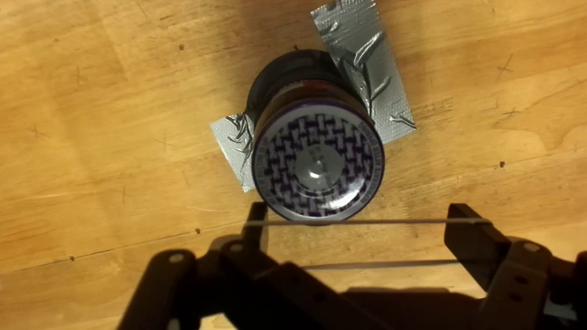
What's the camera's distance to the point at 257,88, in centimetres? Approximately 27.4cm.
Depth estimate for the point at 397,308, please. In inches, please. About 3.4in.
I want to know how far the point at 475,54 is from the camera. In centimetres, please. Close to 26.9cm.
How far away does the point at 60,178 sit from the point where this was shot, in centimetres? Close to 30.9cm.
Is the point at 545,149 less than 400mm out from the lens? yes
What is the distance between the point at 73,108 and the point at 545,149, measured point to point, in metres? Around 0.410m, point to point.
